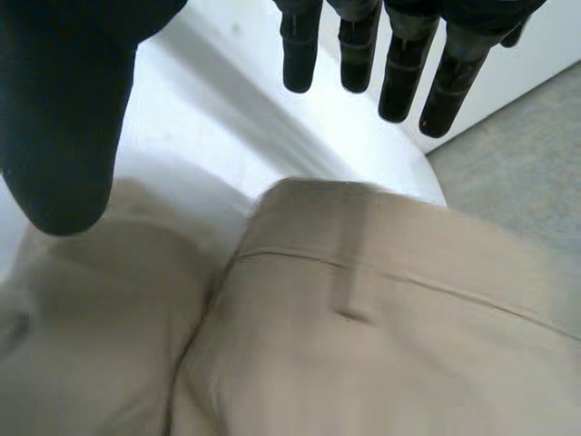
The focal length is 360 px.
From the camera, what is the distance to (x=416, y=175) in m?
0.710

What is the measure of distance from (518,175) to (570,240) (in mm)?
164

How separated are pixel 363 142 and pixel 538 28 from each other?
41.1 centimetres

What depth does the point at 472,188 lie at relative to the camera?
752 millimetres

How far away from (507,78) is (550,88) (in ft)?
0.298

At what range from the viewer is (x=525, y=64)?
2.302 feet

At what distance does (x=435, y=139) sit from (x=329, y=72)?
35.8 cm

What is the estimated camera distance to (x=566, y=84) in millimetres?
701

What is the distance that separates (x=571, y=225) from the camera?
1.913 feet

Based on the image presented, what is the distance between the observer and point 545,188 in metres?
0.641

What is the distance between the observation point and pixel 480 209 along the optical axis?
71.5 centimetres

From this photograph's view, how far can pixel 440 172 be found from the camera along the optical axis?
2.718 feet

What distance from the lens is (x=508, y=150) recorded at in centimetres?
72.8

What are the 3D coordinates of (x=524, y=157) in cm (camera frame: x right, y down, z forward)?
(46.5, -11.3, 69.6)

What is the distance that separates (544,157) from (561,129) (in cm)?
6.3

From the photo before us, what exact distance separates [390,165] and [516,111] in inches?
14.35

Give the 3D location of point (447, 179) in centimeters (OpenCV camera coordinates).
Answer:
(36.2, -8.1, 80.7)

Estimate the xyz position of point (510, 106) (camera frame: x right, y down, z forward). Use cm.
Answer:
(48.6, -23.6, 77.2)
